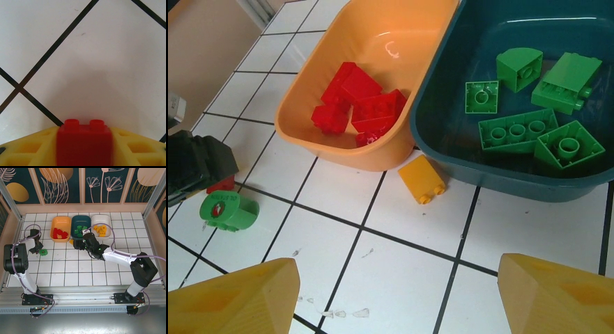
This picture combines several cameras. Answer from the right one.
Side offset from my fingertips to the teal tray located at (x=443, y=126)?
Around 2.0 in to the right.
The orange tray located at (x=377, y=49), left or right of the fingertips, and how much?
0.9 in to the left, roughly.
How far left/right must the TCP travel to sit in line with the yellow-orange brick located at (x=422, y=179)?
Looks like 1.1 in to the right.
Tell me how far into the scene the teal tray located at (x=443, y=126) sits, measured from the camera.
11.2 in.
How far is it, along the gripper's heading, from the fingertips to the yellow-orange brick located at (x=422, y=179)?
Estimated 6.5 in.
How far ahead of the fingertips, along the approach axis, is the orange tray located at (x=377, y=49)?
Close to 14.5 in.
